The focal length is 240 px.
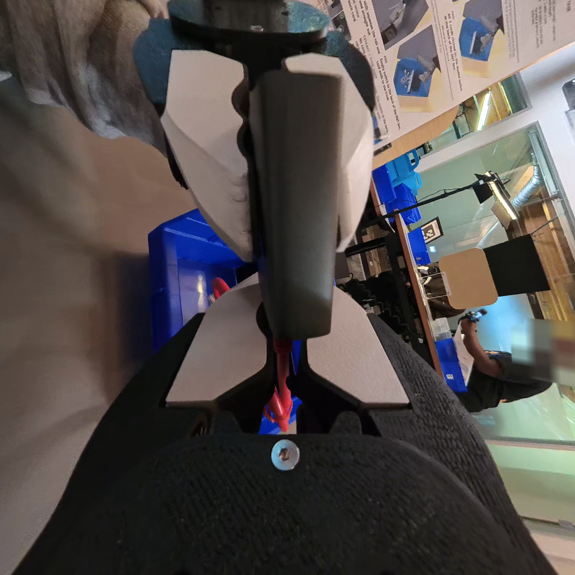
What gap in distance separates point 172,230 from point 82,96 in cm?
10.7

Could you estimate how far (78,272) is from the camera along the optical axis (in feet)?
0.691

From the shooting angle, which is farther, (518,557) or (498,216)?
(498,216)

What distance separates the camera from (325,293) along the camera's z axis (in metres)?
0.061

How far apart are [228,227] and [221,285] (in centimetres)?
14.9

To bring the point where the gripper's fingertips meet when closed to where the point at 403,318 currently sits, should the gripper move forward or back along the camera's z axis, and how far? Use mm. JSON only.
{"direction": "forward", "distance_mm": 1512}

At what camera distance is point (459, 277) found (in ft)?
4.823

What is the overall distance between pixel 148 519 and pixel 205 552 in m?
0.012

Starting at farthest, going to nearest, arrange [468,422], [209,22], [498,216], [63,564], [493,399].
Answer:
[493,399] > [498,216] > [209,22] > [468,422] > [63,564]

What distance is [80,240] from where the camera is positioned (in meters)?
0.217

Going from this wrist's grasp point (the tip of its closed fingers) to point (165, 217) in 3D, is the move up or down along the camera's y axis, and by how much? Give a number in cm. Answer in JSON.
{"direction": "up", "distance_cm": 7.7}

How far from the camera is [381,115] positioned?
1.584 ft

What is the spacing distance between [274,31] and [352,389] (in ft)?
0.470

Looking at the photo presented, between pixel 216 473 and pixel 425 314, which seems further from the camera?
pixel 425 314

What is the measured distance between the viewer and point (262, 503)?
4.3 cm

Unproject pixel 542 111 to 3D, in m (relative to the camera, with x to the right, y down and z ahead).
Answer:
(3.014, -2.077, 2.848)

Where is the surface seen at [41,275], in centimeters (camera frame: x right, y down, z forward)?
(-19.4, -0.9, 19.0)

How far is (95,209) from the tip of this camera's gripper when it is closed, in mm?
216

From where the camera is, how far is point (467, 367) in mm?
1423

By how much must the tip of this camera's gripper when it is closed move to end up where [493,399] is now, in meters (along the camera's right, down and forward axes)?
(1.384, 0.756, 1.474)

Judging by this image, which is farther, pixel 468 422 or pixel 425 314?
pixel 425 314

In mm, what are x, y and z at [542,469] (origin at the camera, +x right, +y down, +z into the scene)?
(3675, 2618, 3477)

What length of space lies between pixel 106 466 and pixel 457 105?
0.681 metres

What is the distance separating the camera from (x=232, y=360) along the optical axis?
0.075 metres

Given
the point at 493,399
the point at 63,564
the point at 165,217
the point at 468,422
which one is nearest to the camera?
the point at 63,564

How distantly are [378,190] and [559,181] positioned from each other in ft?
8.849

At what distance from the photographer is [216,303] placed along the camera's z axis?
10.1 centimetres
